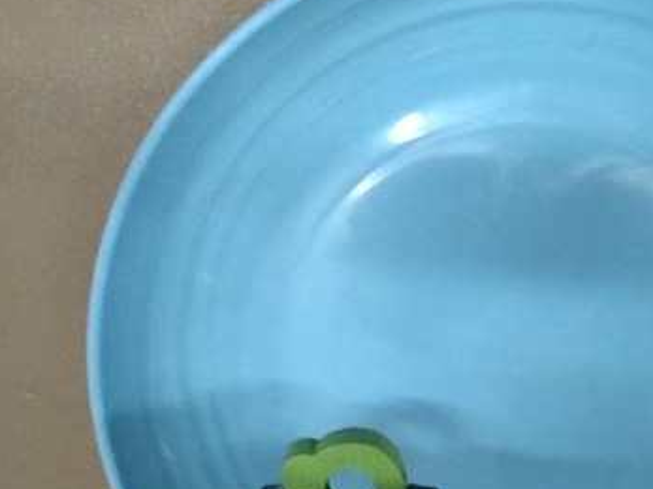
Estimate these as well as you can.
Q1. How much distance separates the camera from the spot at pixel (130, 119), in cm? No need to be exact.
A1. 19cm

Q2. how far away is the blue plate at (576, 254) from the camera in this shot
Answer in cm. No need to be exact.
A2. 17cm

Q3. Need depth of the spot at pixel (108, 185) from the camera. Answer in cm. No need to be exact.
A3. 19cm

